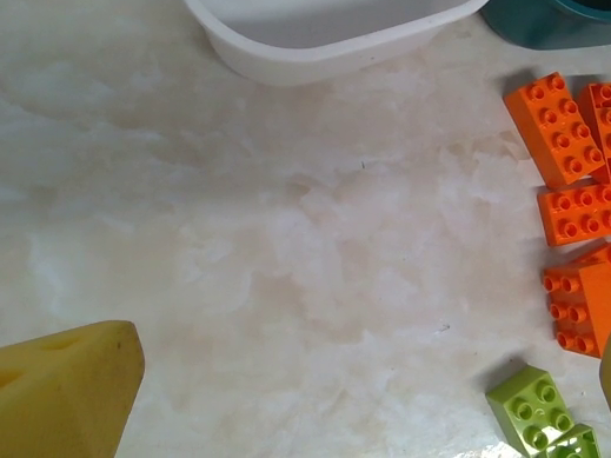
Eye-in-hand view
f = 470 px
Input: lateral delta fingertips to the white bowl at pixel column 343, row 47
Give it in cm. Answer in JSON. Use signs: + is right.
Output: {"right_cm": -1.3}
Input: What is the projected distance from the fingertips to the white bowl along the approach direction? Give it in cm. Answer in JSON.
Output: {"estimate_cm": 13.5}
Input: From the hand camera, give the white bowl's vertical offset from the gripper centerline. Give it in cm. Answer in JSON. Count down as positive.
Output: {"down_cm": -3.5}
